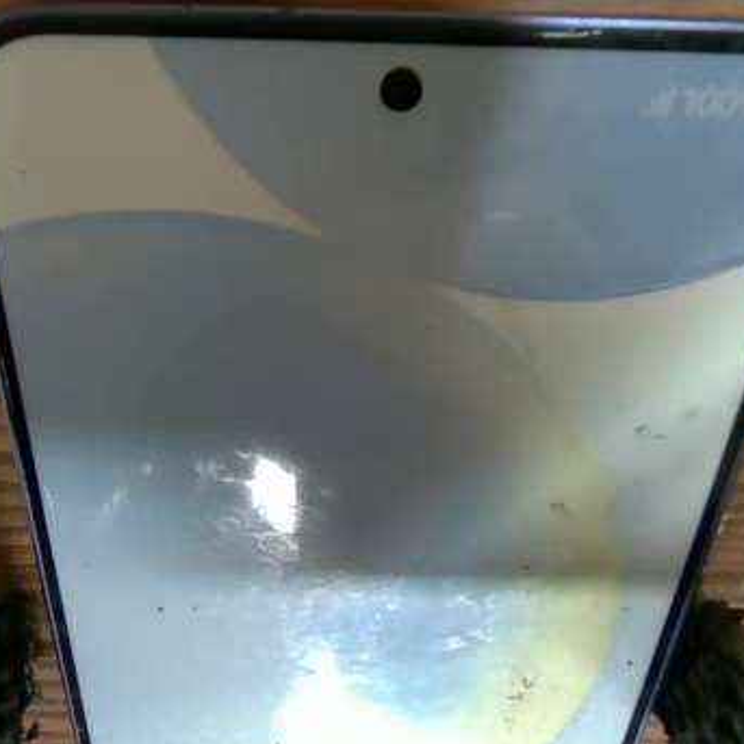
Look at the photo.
Centering the claw on the phone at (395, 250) means moving it 8 mm to the right and 55 mm up.
